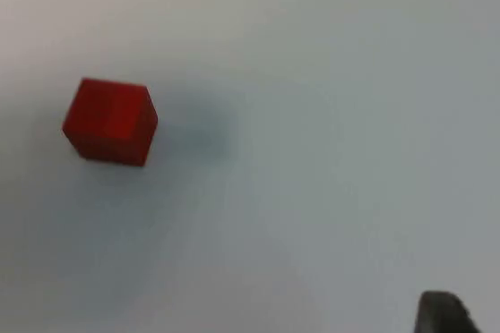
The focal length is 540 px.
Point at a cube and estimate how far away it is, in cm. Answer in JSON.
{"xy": [110, 121], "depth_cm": 39.2}
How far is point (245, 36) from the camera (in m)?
0.49
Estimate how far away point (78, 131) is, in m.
0.39
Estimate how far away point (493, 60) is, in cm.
48.0
